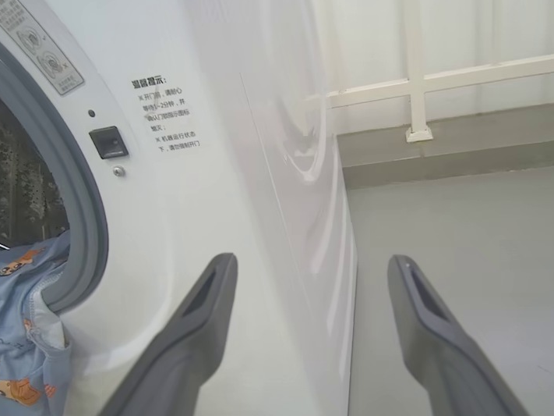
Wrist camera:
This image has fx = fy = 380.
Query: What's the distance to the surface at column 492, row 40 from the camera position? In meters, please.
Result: 1.049 meters
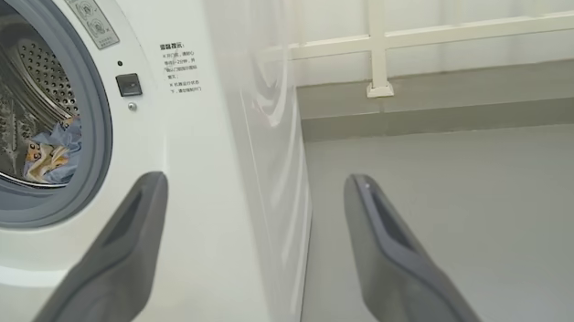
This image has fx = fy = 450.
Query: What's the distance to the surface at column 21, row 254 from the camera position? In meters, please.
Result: 0.554 meters
